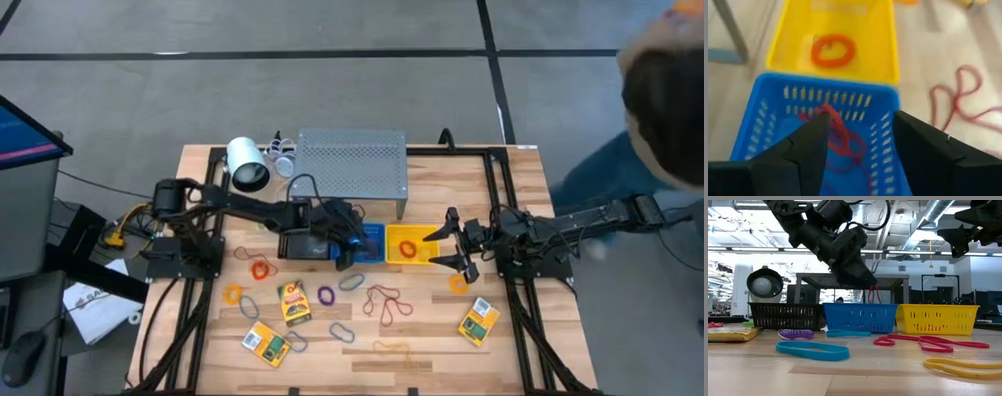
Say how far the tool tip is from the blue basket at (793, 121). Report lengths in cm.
Around 11.0 centimeters

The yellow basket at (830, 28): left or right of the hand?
Left

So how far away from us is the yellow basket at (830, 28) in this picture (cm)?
Around 27.3 centimeters

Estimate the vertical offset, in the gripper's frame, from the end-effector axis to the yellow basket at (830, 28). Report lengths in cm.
Up: 3.2 centimeters

